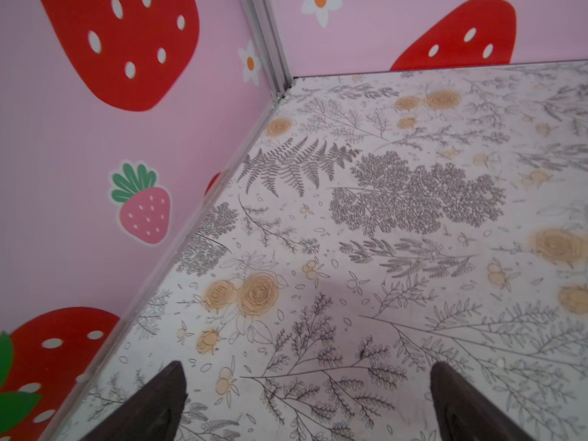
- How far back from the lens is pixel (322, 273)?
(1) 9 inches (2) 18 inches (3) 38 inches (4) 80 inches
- 1
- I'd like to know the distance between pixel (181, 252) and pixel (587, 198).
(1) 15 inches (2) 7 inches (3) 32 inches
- 1
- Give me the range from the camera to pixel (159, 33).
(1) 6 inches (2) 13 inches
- 2
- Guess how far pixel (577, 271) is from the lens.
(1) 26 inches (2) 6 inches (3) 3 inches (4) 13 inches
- 2
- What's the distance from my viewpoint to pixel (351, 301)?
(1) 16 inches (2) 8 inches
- 2
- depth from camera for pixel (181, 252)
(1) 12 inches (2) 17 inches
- 1
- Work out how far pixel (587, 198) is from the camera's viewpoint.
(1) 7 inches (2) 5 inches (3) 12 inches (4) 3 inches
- 1
